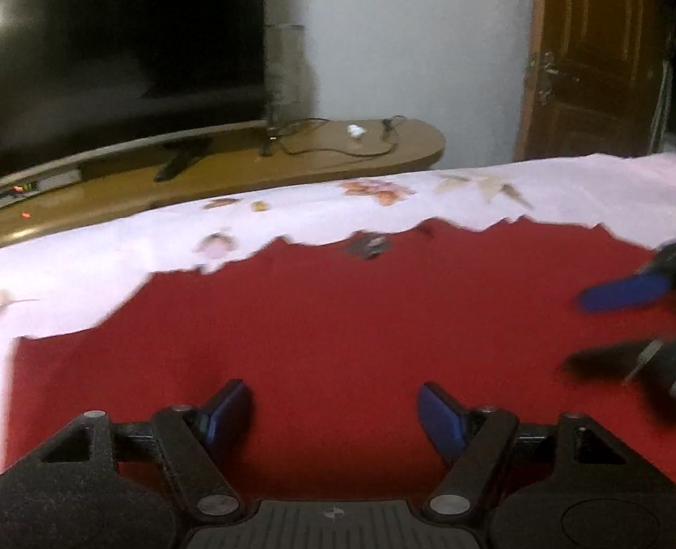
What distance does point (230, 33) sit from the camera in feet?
2.032

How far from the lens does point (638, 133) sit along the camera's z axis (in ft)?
4.558

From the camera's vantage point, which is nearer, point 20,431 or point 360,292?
point 20,431

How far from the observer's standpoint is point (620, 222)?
0.357 m

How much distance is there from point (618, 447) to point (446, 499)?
45 mm

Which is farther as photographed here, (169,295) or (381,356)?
(169,295)

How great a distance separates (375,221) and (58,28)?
0.673 m

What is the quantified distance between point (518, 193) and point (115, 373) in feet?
1.315

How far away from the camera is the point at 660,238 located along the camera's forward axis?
331 mm

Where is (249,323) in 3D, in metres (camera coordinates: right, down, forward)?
(-0.044, 0.024, 0.196)

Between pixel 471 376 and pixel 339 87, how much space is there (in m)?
1.015

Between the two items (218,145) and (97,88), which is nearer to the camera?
(97,88)

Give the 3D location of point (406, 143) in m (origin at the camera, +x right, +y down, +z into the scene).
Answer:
(0.155, -0.298, 0.866)

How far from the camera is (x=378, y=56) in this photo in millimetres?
1002

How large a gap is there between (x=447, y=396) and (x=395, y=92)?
1.122 m

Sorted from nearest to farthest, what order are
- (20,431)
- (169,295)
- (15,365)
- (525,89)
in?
(20,431)
(15,365)
(169,295)
(525,89)

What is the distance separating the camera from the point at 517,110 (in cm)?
126.3

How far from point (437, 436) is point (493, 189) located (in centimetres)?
33.9

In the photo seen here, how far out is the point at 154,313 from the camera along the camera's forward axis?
7.86 inches

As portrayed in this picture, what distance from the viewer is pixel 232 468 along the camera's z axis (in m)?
0.119

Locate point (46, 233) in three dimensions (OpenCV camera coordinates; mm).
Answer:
(-473, -74, 519)

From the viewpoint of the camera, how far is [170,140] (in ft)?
2.249

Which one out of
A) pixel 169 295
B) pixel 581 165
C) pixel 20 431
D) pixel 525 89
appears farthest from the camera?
pixel 525 89
